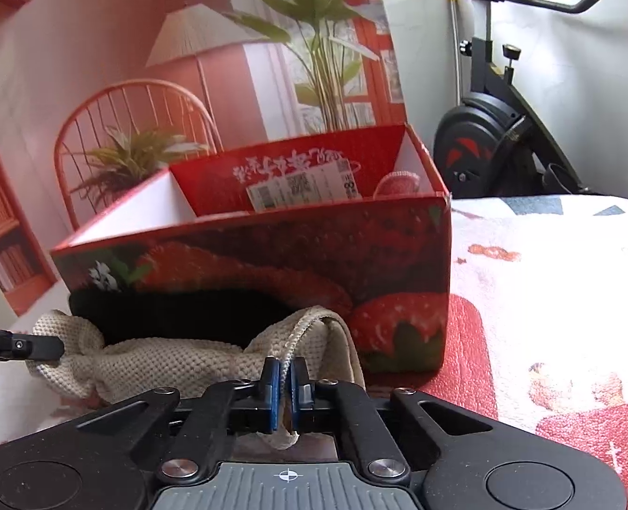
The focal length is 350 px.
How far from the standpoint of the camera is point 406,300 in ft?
0.67

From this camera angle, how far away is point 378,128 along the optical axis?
14.47 inches

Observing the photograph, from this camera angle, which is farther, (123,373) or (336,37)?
(336,37)

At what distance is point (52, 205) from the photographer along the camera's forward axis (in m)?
0.70

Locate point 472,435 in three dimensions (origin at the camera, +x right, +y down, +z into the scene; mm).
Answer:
(34, 37, 62)

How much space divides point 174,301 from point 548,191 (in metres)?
0.69

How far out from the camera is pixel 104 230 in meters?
0.31

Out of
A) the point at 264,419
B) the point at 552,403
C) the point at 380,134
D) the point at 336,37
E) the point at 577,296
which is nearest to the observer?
the point at 264,419

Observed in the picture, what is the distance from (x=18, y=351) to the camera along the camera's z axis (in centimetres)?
17.0

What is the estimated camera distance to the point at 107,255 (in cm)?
22.8

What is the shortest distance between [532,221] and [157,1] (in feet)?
2.79

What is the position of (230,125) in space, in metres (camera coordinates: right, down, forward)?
(-0.192, -0.310, 0.782)

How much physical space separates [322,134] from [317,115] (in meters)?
0.50

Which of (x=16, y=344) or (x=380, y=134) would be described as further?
(x=380, y=134)

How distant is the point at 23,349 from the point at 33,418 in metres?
0.14

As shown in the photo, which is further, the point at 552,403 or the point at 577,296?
the point at 577,296

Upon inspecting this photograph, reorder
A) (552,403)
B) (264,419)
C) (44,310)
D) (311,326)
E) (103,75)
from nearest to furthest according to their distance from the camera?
(264,419)
(311,326)
(552,403)
(44,310)
(103,75)

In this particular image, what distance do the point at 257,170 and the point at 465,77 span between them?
1.20 meters

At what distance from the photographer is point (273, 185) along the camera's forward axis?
1.378ft

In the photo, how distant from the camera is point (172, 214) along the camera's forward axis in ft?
1.36

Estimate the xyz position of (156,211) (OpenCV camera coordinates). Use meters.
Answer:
(-0.186, -0.055, 0.390)

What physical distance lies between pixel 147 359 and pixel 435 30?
57.81 inches

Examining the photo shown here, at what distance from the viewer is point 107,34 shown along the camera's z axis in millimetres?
583
